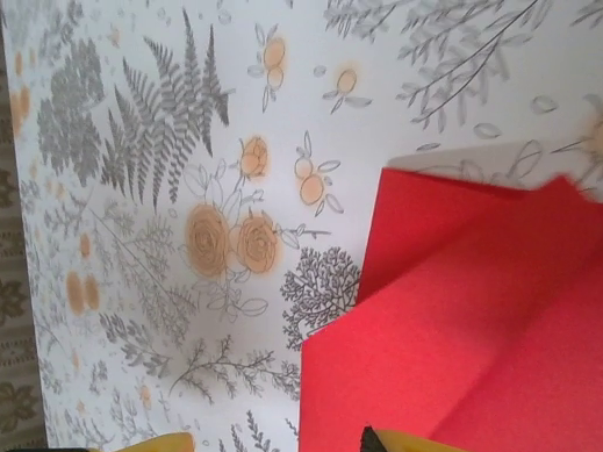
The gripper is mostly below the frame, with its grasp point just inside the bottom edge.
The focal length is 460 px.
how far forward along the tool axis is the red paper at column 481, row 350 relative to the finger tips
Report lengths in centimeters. About 3.9 cm
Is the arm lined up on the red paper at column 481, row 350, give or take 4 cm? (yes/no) No
